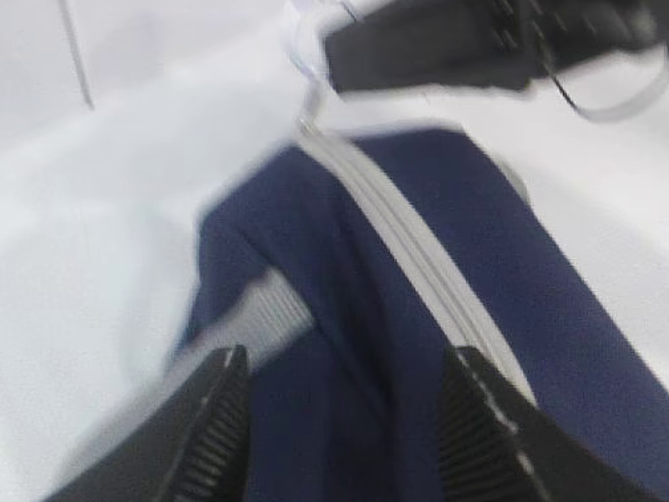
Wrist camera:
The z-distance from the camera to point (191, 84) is 568 millimetres.
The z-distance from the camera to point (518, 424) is 90 millimetres.
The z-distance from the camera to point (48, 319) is 422 millimetres.
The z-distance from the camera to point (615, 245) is 518 millimetres.
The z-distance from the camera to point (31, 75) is 494 millimetres.
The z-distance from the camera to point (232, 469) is 105 millimetres.
